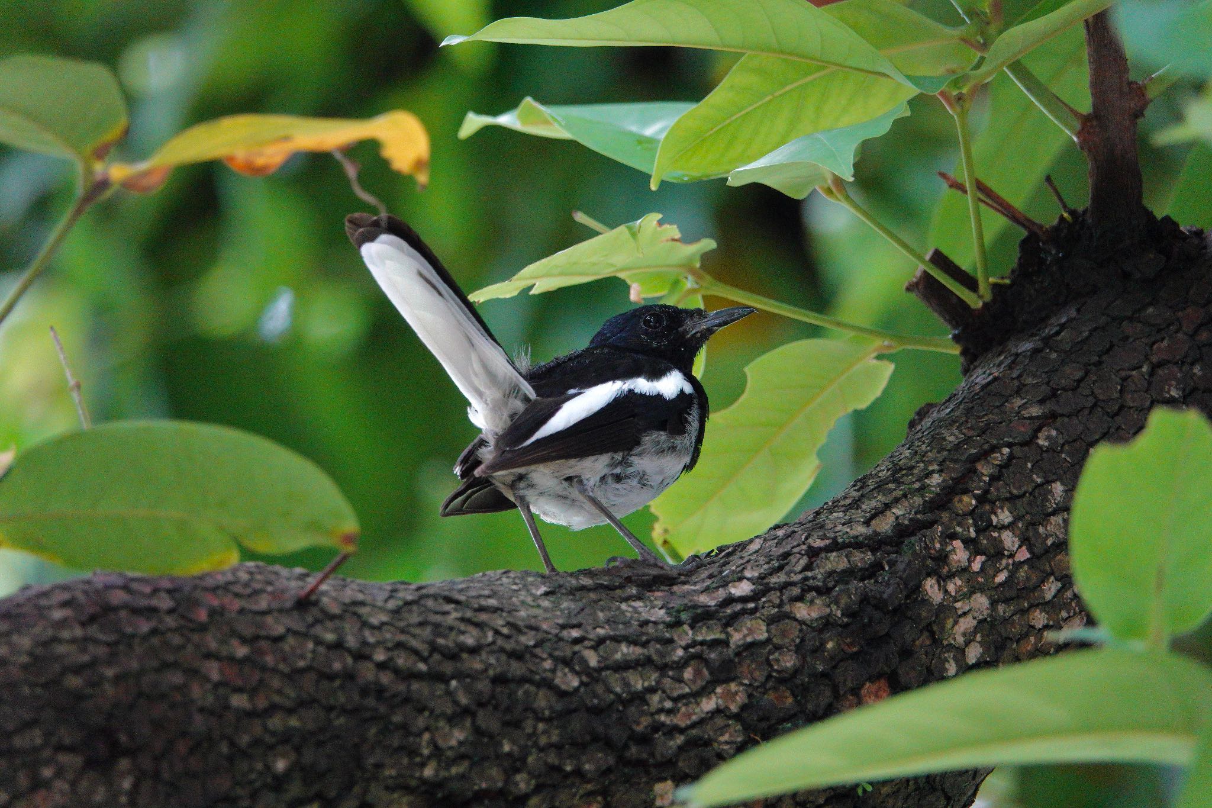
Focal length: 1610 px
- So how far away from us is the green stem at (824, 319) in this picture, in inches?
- approximately 18 inches
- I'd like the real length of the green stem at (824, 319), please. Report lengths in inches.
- approximately 3 inches
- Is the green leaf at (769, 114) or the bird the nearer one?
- the green leaf
